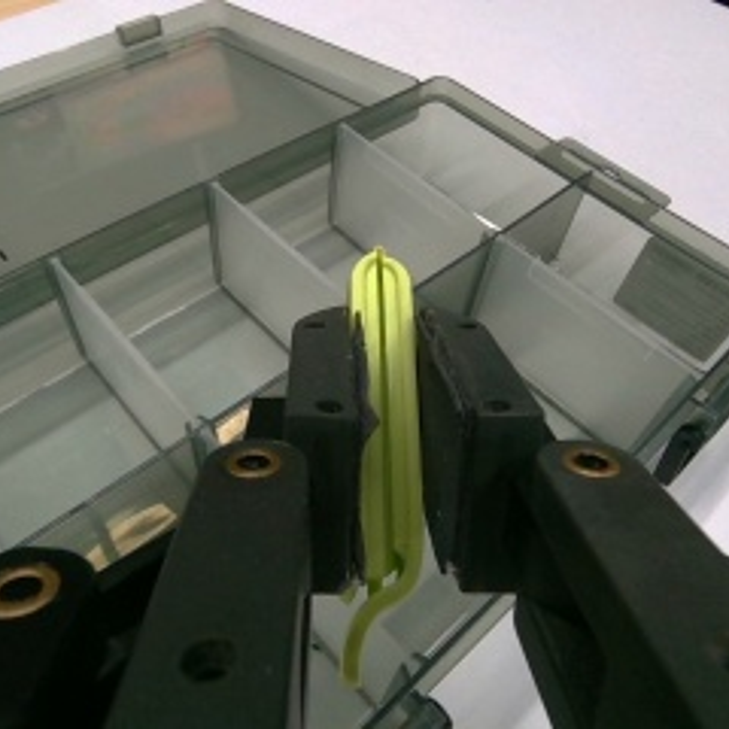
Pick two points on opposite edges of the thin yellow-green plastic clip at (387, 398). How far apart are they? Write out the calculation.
Physical size: about 5.0 cm
Endpoints: (382, 612), (391, 260)
Size in the image = sqrt((391 - 382)^2 + (612 - 260)^2) = 352 px
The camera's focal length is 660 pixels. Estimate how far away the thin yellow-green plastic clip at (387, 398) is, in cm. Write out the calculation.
Depth = focal length * physical size / size in the image = 660 * 5.0 / 352 = 9.4 cm
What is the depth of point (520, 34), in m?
0.338
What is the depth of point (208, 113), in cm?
27.0
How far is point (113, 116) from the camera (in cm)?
26.4
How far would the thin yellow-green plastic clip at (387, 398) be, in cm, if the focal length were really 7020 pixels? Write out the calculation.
Depth = focal length * physical size / size in the image = 7020 * 5.0 / 352 = 99.7 cm
